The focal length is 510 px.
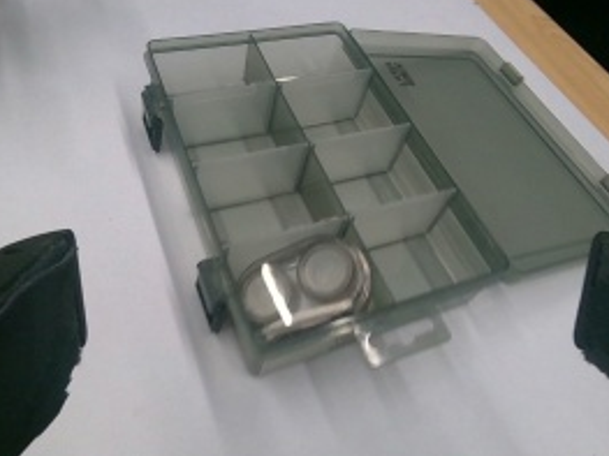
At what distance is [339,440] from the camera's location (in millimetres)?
225

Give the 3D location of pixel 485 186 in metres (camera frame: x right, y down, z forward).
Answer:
(0.113, -0.026, 0.319)

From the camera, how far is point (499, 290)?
11.32 inches

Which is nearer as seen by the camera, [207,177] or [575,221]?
[207,177]

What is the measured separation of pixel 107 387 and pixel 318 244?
0.112 metres

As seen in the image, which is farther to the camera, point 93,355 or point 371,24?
point 371,24

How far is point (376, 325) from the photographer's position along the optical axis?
21.6 centimetres

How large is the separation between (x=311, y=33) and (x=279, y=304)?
0.643 ft

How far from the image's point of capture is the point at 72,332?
3.22 inches

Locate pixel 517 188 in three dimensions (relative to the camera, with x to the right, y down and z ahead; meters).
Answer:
(0.135, -0.025, 0.324)

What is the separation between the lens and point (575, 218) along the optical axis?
319mm

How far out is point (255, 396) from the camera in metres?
0.228

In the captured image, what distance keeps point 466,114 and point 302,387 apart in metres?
0.224

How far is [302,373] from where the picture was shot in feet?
0.782

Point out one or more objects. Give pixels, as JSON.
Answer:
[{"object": "small clear packet", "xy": [304, 283]}]

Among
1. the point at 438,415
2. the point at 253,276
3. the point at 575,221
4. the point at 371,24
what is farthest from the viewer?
the point at 371,24

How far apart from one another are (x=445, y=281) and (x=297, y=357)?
0.099 meters

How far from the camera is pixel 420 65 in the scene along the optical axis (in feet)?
1.205
